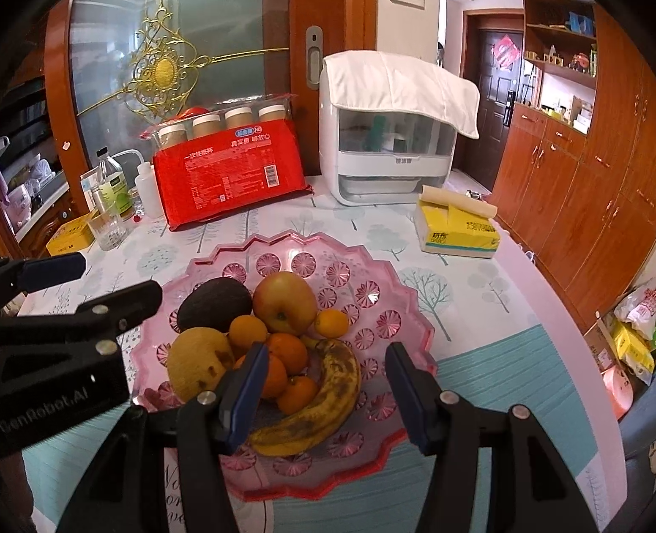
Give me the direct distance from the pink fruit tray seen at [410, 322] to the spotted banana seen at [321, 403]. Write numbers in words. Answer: eleven centimetres
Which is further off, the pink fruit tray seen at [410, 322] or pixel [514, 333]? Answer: pixel [514, 333]
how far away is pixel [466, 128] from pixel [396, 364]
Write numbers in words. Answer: forty-seven centimetres
